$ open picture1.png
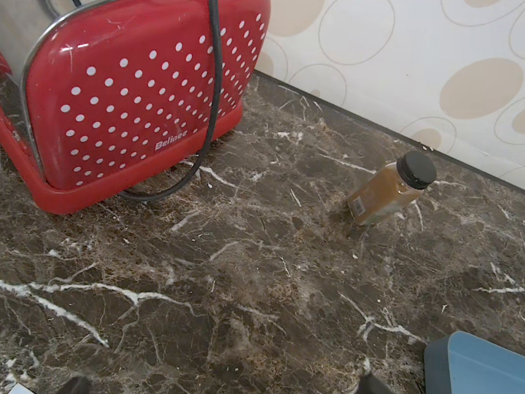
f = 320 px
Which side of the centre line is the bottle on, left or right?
right

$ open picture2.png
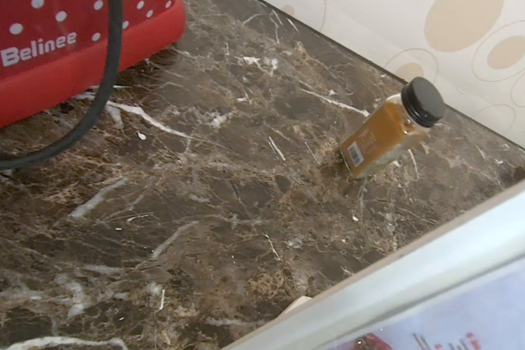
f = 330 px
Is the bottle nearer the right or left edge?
right

